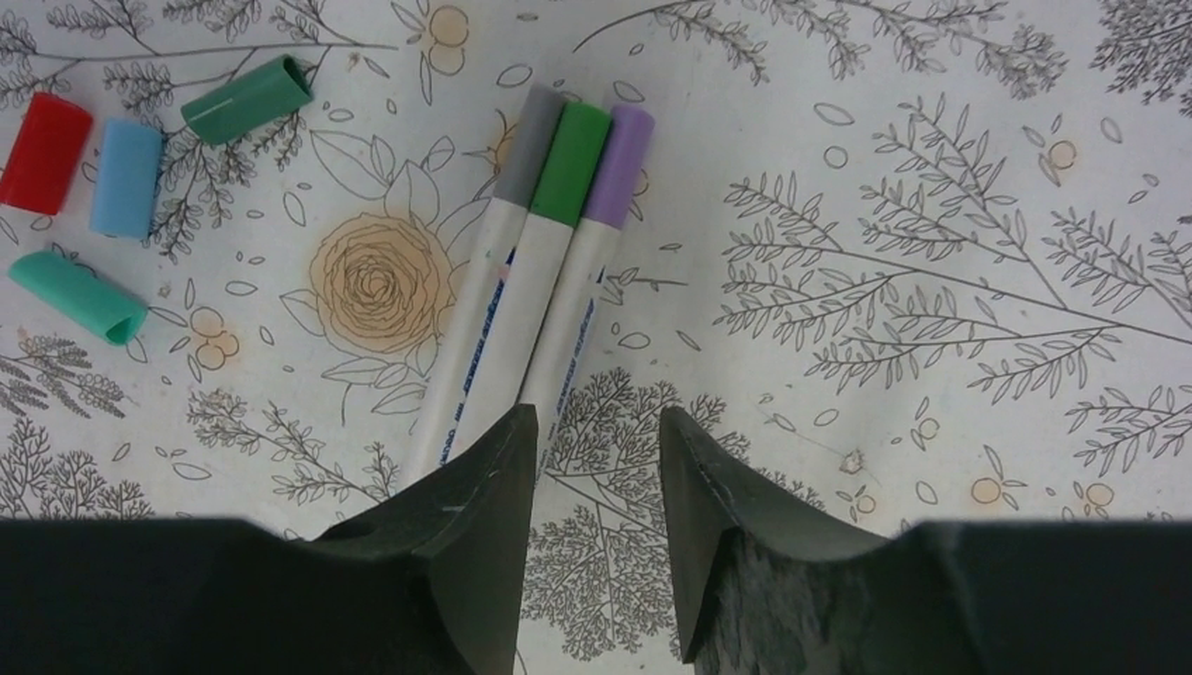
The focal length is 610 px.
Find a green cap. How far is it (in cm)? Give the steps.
Position in the image: (572, 161)
Edges: (552, 220), (591, 105)
Size in the image = √((591 − 552)² + (220 − 105)²) = 121 px
Actual size ≈ 3.0 cm
Depth = focal length × actual size ÷ size in the image = 610 × 3.0 ÷ 121 = 15.1 cm
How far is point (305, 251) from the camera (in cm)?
16.9
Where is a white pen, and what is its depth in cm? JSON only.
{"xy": [506, 211], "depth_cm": 15.8}
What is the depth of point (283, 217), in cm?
16.8
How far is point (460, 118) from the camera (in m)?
0.16
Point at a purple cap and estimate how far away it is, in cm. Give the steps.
Position in the image: (610, 197)
Edges: (602, 223), (636, 107)
Size in the image = √((636 − 602)² + (223 − 107)²) = 121 px
Actual size ≈ 3.1 cm
Depth = focal length × actual size ÷ size in the image = 610 × 3.1 ÷ 121 = 15.6 cm
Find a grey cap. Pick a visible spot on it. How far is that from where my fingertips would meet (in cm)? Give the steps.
Where the fingertips would meet: pixel (598, 419), depth ≈ 14.9 cm
Grey cap: pixel (544, 101), depth ≈ 15.7 cm
Forward = object depth − fingertip depth = 15.7 − 14.9 = 0.8 cm
Right of the fingertips ≈ -1.4 cm
Down from the fingertips ≈ -8.1 cm
Total distance = √(forward² + right² + down²) = √(0.8² + (-1.4)² + (-8.1)²) = 8.3 cm
